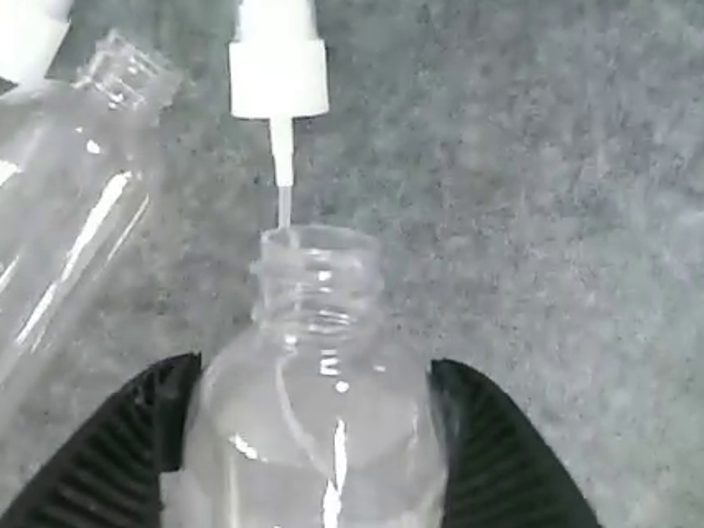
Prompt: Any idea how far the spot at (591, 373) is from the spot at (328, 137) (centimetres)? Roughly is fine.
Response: 10 centimetres.

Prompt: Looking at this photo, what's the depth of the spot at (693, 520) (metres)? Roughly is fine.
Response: 0.24 metres.

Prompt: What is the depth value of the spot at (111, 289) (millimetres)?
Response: 203 millimetres.

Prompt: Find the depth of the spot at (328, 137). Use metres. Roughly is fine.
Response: 0.20 metres.

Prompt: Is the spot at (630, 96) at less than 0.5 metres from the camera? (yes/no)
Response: Yes.

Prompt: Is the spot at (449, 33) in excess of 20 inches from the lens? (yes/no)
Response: No.

